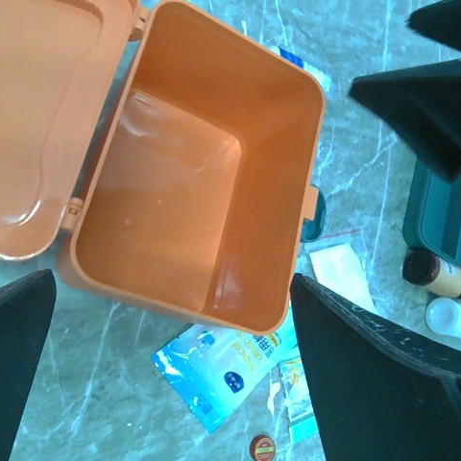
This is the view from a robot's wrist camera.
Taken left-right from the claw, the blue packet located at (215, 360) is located 3.2 cm to the right.
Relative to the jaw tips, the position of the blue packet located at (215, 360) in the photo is lower.
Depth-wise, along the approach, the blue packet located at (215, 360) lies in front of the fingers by 7.5 cm.
